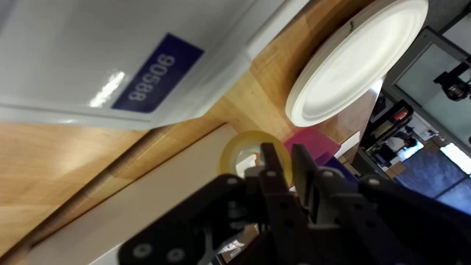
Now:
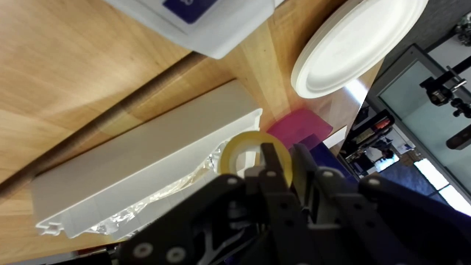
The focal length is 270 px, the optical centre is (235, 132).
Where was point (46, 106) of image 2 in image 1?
[24, 193]
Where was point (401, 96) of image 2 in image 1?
[418, 82]
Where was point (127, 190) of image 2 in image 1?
hidden
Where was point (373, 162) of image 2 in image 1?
[395, 151]
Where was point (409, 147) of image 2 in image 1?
[432, 132]
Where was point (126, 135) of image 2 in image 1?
[117, 196]
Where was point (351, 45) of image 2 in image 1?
[347, 68]
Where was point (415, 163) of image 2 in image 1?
[441, 149]
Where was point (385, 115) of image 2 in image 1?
[403, 106]
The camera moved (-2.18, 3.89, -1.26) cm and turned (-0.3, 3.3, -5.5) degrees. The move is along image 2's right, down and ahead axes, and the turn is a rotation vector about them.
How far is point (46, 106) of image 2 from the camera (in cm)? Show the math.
Same point in image 1: (24, 193)
Lens distortion: small
Corrected for the turn = (24, 193) rotated by (0.3, -3.3, 5.5) degrees = (-7, 172)
Disparity in y = 172 - 106 = 66 px
Pixels from centre = 172 - 132 = 40 px
Depth = (focal length * move down - pixels from centre * move ahead) / disparity = (270 * 3.89 - 40 * (-1.26)) / 66 = (1050.3 - (-50.4)) / 66 = 1100.7 / 66 = 16.7 cm
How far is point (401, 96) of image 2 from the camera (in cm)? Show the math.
Same point in image 1: (418, 82)
Lens distortion: small
Corrected for the turn = (418, 82) rotated by (0.3, -3.3, 5.5) degrees = (400, 99)
Disparity in y = 99 - 96 = 3 px, too small to triangulate
Depth by eye ≈ 466.8 cm
